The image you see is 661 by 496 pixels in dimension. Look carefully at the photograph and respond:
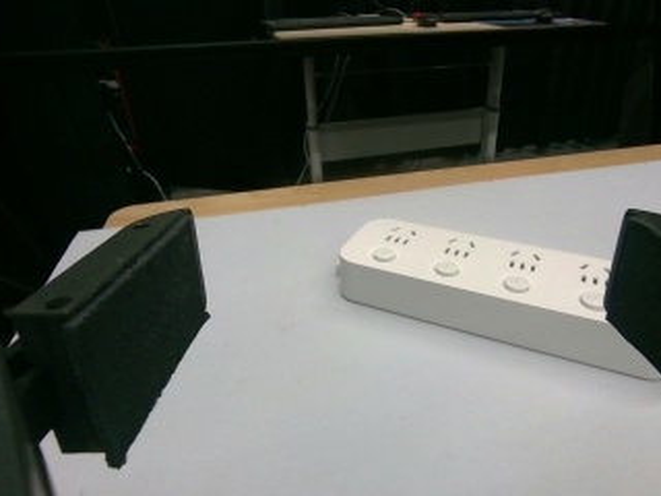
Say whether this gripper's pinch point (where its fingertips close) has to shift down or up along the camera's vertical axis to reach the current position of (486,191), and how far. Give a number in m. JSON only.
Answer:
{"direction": "up", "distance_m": 0.062}

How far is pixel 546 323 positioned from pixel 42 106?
1497mm

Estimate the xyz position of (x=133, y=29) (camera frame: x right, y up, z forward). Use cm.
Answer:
(-73.2, 81.5, 174.1)

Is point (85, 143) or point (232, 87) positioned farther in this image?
point (232, 87)

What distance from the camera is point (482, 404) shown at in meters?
0.224

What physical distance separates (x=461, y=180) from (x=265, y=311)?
328 millimetres

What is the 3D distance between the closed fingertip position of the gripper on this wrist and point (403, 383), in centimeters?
15.2

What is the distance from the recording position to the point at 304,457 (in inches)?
8.21

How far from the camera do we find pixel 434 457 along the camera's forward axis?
0.201m

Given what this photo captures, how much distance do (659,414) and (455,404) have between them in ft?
0.332

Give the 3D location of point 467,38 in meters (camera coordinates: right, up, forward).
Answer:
(0.378, 0.577, 1.199)

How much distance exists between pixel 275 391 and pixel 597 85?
2.729m

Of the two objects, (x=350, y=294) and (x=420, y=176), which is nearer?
(x=350, y=294)

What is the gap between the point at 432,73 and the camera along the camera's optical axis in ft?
6.972

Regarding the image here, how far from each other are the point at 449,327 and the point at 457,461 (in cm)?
9.3

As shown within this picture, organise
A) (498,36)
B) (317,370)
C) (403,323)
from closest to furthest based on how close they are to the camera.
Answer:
(317,370), (403,323), (498,36)

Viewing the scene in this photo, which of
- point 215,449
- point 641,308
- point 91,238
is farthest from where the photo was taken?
point 91,238

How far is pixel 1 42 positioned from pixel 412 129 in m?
1.395

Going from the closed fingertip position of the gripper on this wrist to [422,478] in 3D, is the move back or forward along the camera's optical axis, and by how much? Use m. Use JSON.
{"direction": "forward", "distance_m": 0.084}

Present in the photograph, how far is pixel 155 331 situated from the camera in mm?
77

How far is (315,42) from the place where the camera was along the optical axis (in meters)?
1.126

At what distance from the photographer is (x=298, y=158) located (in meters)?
2.025

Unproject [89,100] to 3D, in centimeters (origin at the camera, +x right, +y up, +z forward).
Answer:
(-70.4, 43.5, 138.4)

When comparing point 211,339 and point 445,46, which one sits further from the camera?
point 445,46

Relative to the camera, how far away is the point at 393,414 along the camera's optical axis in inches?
8.85

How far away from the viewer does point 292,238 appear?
1.301ft

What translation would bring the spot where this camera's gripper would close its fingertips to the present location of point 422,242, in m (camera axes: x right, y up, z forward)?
(0.045, 0.006, 0.201)
